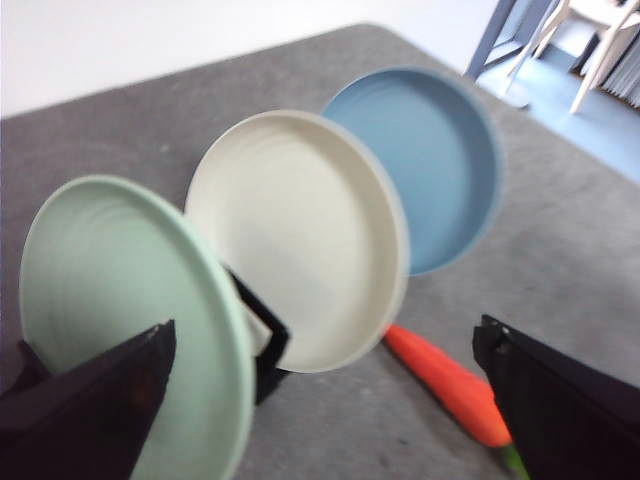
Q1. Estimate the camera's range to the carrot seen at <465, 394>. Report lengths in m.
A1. 0.38 meters.

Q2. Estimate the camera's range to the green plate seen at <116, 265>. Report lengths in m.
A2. 0.28 meters.

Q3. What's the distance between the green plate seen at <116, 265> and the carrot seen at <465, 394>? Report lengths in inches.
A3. 11 inches.

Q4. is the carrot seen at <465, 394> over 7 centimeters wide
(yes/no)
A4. No.

